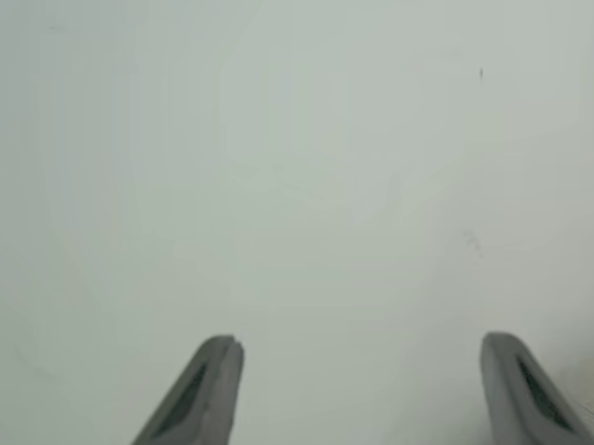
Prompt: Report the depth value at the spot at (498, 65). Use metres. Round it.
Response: 0.57 metres

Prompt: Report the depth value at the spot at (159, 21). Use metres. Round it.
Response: 0.44 metres

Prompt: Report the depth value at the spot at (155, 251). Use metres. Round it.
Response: 0.49 metres

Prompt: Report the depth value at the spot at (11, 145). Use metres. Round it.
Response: 0.42 metres

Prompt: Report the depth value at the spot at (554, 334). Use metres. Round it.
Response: 0.73 metres

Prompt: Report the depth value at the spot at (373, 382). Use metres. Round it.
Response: 0.63 metres

